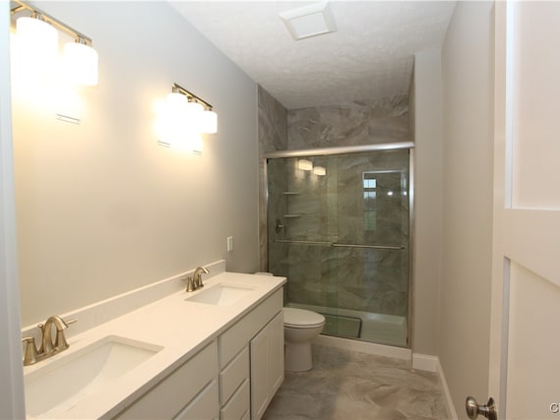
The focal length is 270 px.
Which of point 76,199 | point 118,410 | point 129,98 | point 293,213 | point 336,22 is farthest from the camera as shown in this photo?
point 293,213

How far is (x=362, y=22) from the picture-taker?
5.95 feet

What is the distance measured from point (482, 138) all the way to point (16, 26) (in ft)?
6.00

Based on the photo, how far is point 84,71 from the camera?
3.49ft

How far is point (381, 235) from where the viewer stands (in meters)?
2.78

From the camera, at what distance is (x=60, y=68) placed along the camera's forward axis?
1063mm

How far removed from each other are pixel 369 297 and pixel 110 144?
273cm

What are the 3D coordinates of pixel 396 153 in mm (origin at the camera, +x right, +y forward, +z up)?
(1093, 2617, 529)

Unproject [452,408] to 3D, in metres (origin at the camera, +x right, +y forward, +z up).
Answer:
(1.08, 1.74, -1.24)

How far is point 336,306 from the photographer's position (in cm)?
304

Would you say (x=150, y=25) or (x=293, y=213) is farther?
(x=293, y=213)

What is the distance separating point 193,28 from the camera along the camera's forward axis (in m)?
1.83

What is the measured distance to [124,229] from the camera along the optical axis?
52.9 inches

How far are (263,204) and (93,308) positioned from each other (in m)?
1.88

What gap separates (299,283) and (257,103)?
201 centimetres

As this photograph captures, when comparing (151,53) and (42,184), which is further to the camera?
(151,53)

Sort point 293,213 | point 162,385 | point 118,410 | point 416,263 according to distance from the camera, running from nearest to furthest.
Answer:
point 118,410
point 162,385
point 416,263
point 293,213

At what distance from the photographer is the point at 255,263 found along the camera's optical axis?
105 inches

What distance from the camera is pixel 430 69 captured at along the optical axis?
2.23 m

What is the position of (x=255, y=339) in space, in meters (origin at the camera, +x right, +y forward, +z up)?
(-0.14, 1.55, -0.73)

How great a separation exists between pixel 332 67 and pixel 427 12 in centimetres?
84

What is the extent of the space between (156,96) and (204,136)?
17.9 inches

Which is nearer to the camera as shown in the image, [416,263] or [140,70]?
[140,70]
